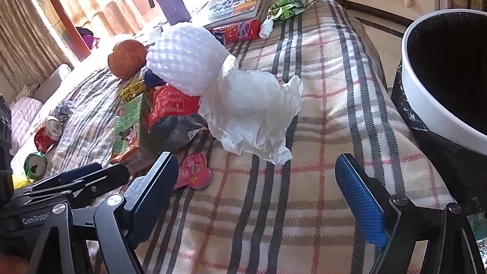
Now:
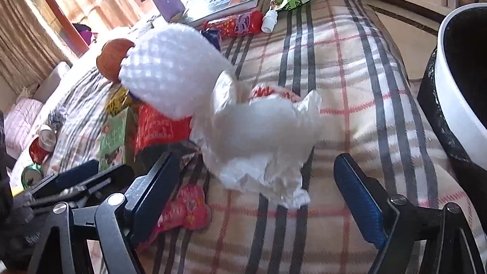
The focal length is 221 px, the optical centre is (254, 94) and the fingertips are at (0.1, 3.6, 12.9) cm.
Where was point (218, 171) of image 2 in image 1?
[220, 137]
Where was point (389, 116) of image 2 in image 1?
[357, 96]
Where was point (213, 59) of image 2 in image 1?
[220, 51]
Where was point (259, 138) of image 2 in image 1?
[253, 110]
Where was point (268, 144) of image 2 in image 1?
[260, 114]
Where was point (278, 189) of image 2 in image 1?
[267, 149]
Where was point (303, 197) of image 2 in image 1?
[286, 154]
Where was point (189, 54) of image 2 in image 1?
[202, 45]
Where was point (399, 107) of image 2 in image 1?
[366, 89]
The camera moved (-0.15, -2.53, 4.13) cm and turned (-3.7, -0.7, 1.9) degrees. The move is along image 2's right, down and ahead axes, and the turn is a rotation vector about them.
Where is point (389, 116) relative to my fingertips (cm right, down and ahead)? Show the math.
Match in image 1: (357, 96)
Lens distortion: large, but it mostly cancels out here
With the camera's turn undone = (357, 96) rotated by (3.7, 0.7, -1.9) degrees = (360, 78)
Disparity in y = 78 - 116 = -38 px
Pixels from centre = 78 - 94 = -16 px
Depth = (focal length * move down - pixels from centre * move ahead) / disparity = (221 * (-2.53) - (-16) * 4.13) / (-38) = (-559.13 - (-66.08)) / (-38) = -493.05 / (-38) = 13.0 cm
Right of the camera: about 9.2 cm
Down from the camera: about 1.5 cm
Offset = (right, down, depth) - fingertips = (9.2, 1.5, 13.0) - (0.1, 3.6, 12.9) = (9.1, -2.1, 0.1) cm
Between the fingers? no
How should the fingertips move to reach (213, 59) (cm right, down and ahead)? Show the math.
Match in image 1: (220, 51)
Lens distortion: small
With the camera's turn undone = (220, 51) rotated by (3.7, 0.7, -1.9) degrees = (221, 37)
Disparity in y = 37 - 59 = -22 px
Pixels from centre = 37 - 94 = -57 px
Depth = (focal length * move down - pixels from centre * move ahead) / disparity = (221 * (-2.53) - (-57) * 4.13) / (-22) = (-559.13 - (-235.41)) / (-22) = -323.72 / (-22) = 14.7 cm
Right of the camera = (x - centre x) * depth / focal length = (213 - 254) * 14.7 / 221 = -2.7 cm
Down from the camera = (y - centre y) * depth / focal length = (59 - 94) * 14.7 / 221 = -2.3 cm
Offset = (right, down, depth) - fingertips = (-2.7, -2.3, 14.7) - (0.1, 3.6, 12.9) = (-2.8, -5.9, 1.8) cm
Between the fingers? no
